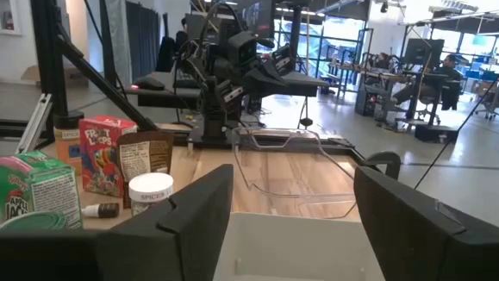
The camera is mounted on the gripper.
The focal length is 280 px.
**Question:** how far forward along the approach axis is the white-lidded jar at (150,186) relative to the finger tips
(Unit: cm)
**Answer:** 15.4 centimeters

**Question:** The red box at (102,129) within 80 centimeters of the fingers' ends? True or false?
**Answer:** true

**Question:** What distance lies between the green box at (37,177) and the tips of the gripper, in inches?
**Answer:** 10.9 inches

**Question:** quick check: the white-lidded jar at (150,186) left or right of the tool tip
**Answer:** left

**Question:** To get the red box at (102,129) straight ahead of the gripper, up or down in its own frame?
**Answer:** down

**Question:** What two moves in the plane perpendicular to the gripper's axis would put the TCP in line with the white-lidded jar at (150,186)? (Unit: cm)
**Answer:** 13.9 centimeters to the left, then 10.4 centimeters down

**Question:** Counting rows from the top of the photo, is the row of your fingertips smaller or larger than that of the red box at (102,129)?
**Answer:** larger

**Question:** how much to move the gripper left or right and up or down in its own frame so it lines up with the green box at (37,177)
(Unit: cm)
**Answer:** 23.2 centimeters to the left, then 8.0 centimeters down

